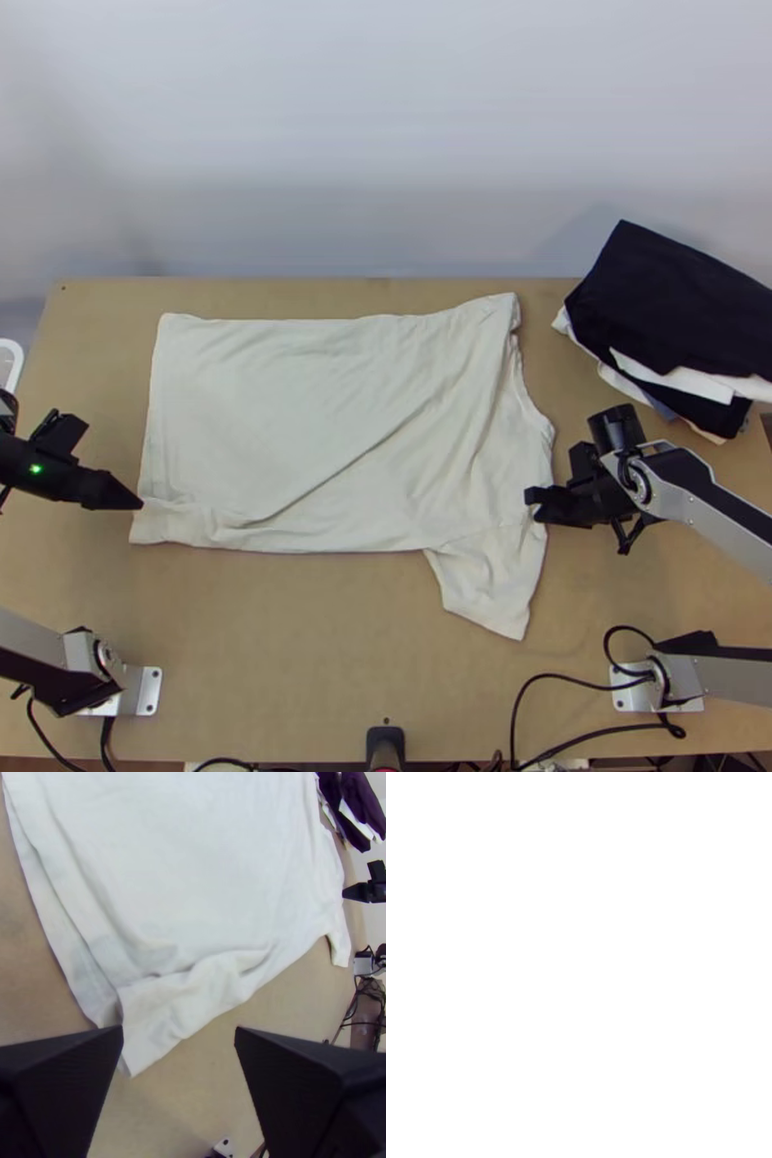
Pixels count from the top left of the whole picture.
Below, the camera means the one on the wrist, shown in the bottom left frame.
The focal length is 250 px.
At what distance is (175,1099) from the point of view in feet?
0.64

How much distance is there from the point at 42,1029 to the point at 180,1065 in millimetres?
119

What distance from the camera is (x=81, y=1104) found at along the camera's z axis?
64 millimetres

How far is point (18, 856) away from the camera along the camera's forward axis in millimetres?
116

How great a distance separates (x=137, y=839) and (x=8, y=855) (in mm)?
98

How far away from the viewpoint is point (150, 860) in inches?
7.07

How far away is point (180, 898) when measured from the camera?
0.656 ft

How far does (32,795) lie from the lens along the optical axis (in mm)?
114

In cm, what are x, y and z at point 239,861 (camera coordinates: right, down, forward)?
(5.3, -11.4, 25.2)

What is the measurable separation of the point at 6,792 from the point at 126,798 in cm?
9.7

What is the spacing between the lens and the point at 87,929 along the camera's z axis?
150mm

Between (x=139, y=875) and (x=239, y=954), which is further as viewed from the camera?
(x=239, y=954)

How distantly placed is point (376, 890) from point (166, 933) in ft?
1.70

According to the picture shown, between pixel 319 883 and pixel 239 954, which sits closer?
pixel 239 954

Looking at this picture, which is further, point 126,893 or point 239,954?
point 239,954

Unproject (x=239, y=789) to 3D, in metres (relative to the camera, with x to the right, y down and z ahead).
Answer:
(0.067, -0.236, 0.266)

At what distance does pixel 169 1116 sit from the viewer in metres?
0.19
